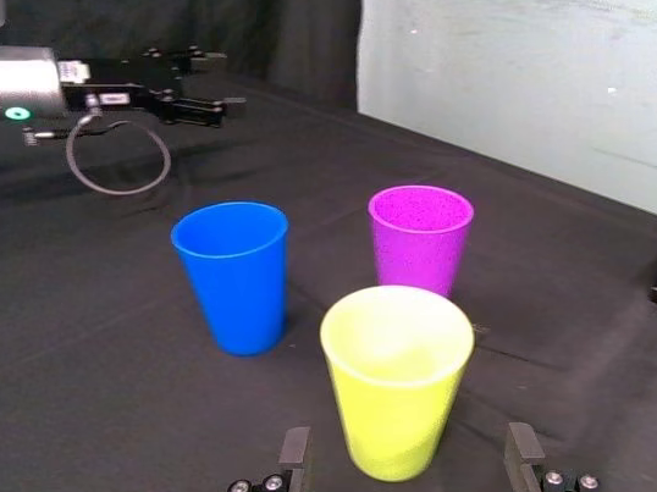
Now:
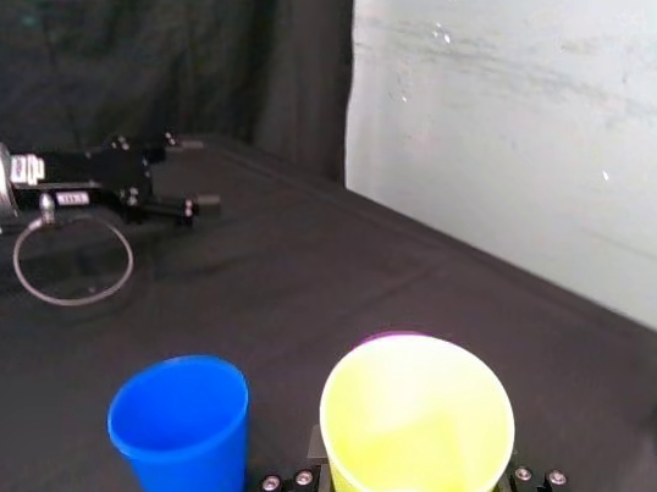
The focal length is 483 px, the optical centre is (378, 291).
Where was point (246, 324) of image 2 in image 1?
hidden
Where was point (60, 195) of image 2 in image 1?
[103, 96]
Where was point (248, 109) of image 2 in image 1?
[262, 48]
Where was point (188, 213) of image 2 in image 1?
[217, 110]
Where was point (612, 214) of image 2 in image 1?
[618, 128]
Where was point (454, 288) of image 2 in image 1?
[464, 185]
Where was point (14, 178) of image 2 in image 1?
[62, 78]
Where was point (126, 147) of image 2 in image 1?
[157, 55]
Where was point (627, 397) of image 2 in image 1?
[622, 261]
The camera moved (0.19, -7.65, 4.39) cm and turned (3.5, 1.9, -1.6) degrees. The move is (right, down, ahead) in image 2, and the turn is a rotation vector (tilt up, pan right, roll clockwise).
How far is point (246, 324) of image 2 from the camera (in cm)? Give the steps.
In image 1: hidden, so can't triangulate
Estimated depth ~ 41.4 cm
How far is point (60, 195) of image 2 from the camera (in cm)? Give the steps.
In image 1: (103, 96)
Lens distortion: small
Without the rotation = (103, 96) rotated by (-3.5, -1.9, 1.6) degrees = (93, 118)
Shift in y = 118 - 195 = -77 px
Pixels from centre = 118 - 291 = -173 px
Depth = (focal length * move down - pixels from centre * move ahead) / shift = (483 * (-7.65) - (-173) * 4.39) / (-77) = (-3694.95 - (-759.47)) / (-77) = -2935.48 / (-77) = 38.1 cm
